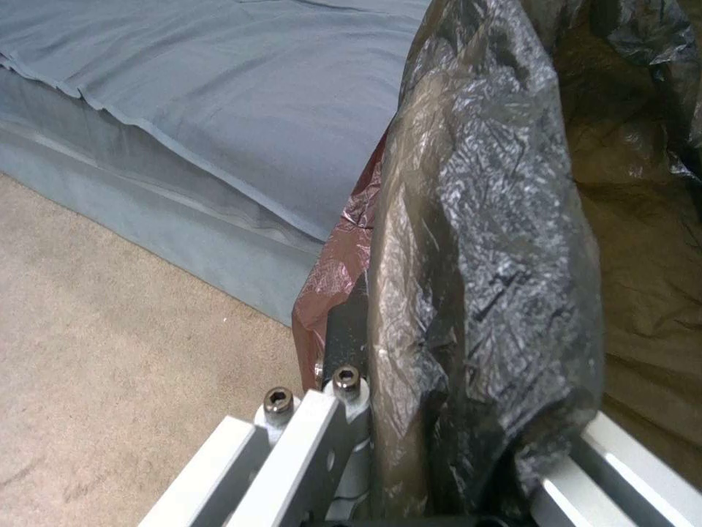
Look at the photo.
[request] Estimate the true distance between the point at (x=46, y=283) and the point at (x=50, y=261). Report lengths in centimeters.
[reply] Approximately 5.6 cm.
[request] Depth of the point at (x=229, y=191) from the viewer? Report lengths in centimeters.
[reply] Approximately 45.9 cm.
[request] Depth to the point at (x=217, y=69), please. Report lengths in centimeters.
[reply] Approximately 53.9 cm.
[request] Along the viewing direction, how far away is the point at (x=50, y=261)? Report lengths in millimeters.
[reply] Approximately 761 mm.
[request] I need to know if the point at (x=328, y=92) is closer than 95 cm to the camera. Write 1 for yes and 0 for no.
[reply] 1
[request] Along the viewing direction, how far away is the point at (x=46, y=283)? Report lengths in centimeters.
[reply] Approximately 72.3 cm.
